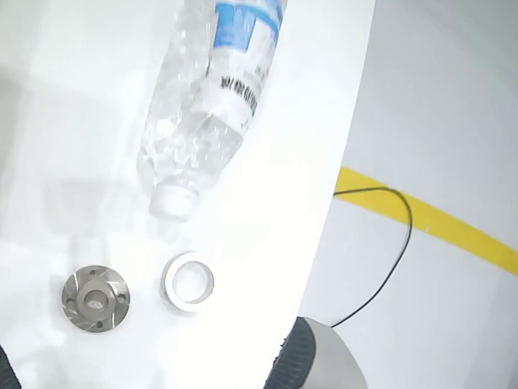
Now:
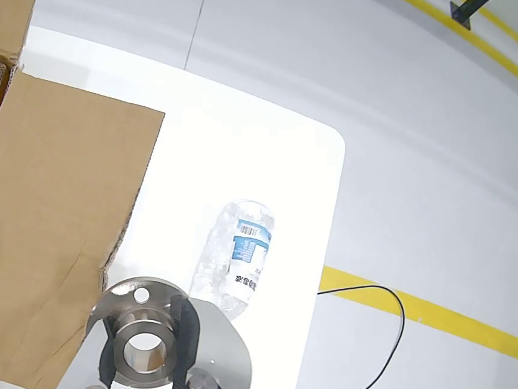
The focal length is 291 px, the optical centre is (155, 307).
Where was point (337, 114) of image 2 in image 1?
out of view
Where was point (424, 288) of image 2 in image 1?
[435, 193]
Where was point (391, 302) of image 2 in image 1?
[399, 208]
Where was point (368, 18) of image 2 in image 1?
out of view
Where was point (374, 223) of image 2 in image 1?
[387, 113]
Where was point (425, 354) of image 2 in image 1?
[429, 267]
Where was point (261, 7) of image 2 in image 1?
out of view
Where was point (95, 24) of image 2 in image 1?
out of view
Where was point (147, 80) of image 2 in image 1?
out of view
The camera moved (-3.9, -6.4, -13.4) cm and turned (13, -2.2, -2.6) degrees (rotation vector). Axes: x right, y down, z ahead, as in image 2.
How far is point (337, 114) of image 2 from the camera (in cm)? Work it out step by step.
Same point in image 1: out of view, so can't triangulate
Depth ≈ 115.5 cm
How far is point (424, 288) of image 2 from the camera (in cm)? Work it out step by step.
Same point in image 1: (435, 193)
Lens distortion: too large to triangulate
Depth ≈ 112.7 cm
